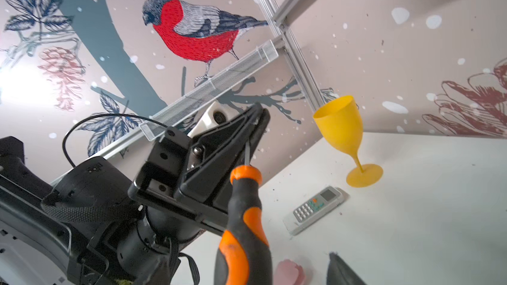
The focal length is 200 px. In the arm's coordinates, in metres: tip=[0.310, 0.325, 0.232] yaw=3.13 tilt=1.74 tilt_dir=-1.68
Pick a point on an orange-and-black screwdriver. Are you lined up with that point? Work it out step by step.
Orange-and-black screwdriver: pixel (242, 237)
Spot straight below the gripper: (246, 264)
Offset right in the picture ≈ 0.004 m
Offset up in the picture ≈ 0.001 m
Picture right, in the arm's axes = (cos(yaw), sin(yaw)) = (cos(3.13), sin(3.13)) = (-1.000, 0.012)
Picture up, in the arm's axes = (-sin(yaw), cos(yaw)) = (-0.012, -1.000)
Move = offset right * picture right + offset up * picture up = 0.004 * (-1.000, 0.012) + 0.001 * (-0.012, -1.000) = (-0.004, -0.001) m
New position = tip + move = (0.310, 0.325) + (-0.004, -0.001) = (0.306, 0.324) m
Length of the move = sqrt((-0.004)^2 + (-0.001)^2) = 0.004 m
Lined up (within 0.02 m)? 0.004 < 0.02, so yes
